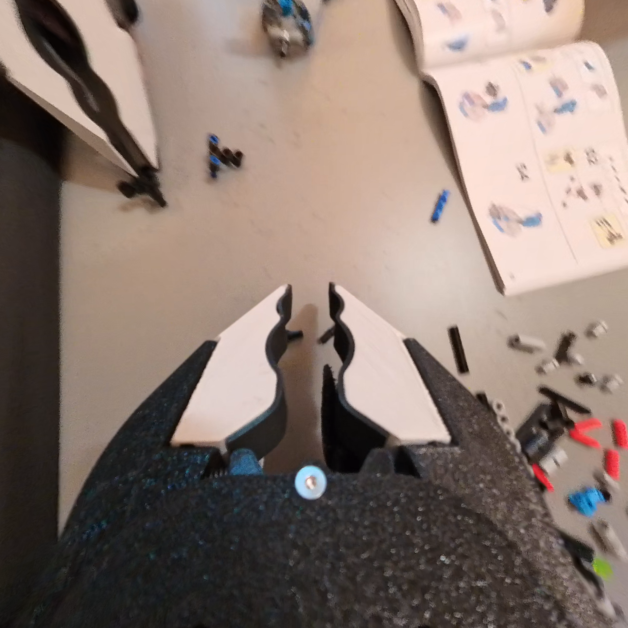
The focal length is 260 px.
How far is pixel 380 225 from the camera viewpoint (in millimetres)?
186

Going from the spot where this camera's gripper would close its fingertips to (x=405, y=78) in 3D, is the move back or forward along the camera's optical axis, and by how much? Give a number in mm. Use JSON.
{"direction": "forward", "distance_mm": 55}

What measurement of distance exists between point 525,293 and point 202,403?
8.20 inches

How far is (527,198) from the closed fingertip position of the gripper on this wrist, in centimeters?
17.1

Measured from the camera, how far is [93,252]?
0.585ft

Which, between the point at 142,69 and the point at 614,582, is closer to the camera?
the point at 614,582

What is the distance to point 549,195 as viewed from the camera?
189 mm

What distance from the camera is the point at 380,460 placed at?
0.058 metres

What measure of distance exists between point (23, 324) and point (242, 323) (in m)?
0.152

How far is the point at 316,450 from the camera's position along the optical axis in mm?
160

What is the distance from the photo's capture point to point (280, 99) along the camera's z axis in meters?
0.202

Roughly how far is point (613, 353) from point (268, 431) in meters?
0.232

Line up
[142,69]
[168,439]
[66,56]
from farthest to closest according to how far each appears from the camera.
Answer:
[142,69] → [66,56] → [168,439]

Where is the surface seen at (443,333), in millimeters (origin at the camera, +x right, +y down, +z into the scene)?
(86, 13, 174)

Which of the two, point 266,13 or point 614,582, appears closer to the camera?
point 614,582

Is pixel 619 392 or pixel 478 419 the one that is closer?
pixel 478 419

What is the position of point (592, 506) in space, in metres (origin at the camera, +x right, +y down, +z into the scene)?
(0.160, 0.111, 0.151)

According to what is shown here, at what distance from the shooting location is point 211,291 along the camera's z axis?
0.576ft

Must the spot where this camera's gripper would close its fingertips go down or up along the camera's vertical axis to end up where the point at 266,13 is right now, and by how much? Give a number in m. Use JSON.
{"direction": "up", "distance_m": 0.203}

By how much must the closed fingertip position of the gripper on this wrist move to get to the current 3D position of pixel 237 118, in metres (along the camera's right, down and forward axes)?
(-0.057, -0.132, 0.047)

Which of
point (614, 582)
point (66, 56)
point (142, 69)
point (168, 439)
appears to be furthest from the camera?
point (142, 69)

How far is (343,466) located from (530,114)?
0.276 metres

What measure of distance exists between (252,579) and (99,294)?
19.5cm

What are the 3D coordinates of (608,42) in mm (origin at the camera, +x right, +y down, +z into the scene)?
(240, -222, 215)

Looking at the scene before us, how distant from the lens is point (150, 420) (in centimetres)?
6.8

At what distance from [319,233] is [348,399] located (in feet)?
0.452

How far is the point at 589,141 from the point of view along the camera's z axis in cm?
19.2
